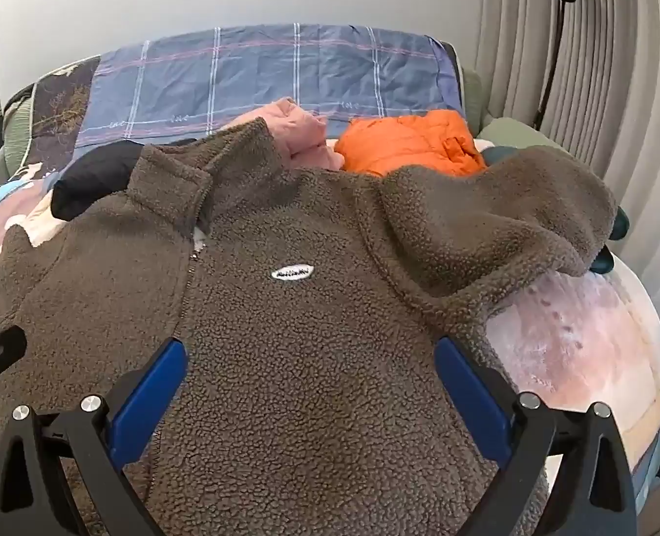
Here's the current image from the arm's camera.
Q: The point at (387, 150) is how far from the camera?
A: Somewhere near 404 millimetres.
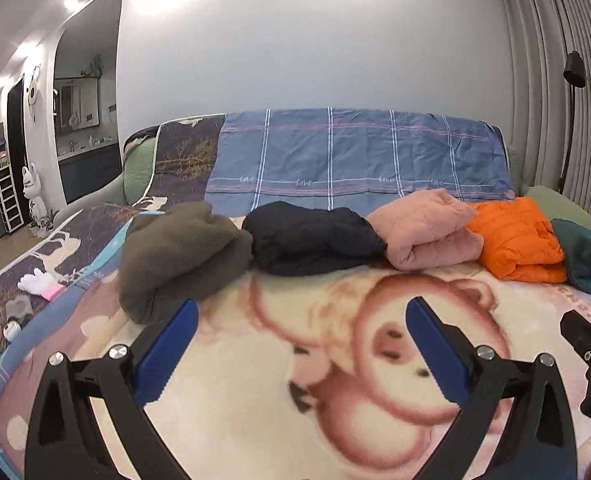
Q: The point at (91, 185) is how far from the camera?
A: Somewhere near 2236 millimetres.
